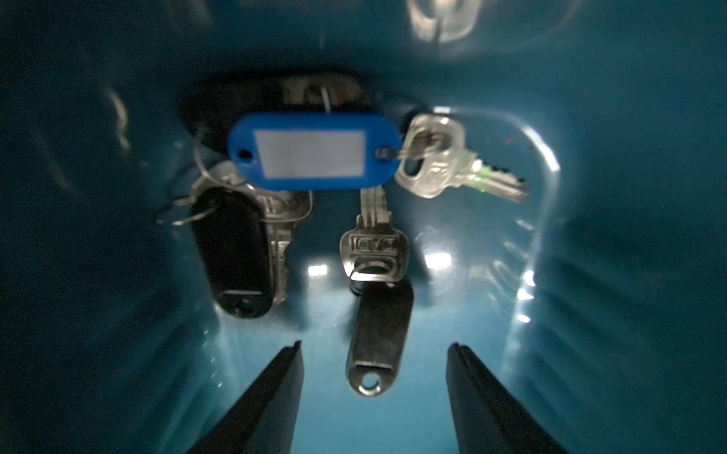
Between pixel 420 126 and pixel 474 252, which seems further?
pixel 474 252

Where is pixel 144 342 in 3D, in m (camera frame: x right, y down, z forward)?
(-0.066, 0.034, 0.074)

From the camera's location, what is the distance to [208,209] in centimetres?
7.8

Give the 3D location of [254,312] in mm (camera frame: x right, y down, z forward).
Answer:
(-42, 32, 93)

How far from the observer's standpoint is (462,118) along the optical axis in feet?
0.265

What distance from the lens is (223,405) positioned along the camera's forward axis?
0.107 m

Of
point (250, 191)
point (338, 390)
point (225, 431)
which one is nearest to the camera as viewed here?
point (225, 431)

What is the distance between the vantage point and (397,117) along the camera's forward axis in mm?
79

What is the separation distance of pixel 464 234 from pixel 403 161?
0.122 ft

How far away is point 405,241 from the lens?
0.308 feet

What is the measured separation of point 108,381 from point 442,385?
0.425 feet

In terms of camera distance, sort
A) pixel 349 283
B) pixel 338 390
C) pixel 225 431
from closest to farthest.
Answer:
pixel 225 431
pixel 349 283
pixel 338 390

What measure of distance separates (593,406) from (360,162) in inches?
4.66

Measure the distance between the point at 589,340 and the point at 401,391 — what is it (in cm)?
8.3

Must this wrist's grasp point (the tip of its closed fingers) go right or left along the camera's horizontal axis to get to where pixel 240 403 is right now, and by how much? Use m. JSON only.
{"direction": "left", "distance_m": 0.033}

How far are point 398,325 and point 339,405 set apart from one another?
60 millimetres

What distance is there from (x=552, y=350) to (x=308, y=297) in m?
0.106

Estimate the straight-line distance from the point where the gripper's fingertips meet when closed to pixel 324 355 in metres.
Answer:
0.026

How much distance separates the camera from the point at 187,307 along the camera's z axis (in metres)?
0.088

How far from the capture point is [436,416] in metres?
0.138

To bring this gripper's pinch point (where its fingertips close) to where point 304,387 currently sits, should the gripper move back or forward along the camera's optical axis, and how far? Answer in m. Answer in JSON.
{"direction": "forward", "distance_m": 0.022}

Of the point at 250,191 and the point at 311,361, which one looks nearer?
the point at 250,191

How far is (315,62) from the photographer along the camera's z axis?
0.072m

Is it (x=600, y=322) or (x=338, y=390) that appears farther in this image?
(x=338, y=390)

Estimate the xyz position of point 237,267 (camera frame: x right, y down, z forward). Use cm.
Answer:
(-4.4, 1.5, 8.6)

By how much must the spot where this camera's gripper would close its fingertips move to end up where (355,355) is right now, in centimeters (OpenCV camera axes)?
(-0.5, -0.1, 0.3)

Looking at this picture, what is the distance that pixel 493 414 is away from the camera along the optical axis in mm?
63
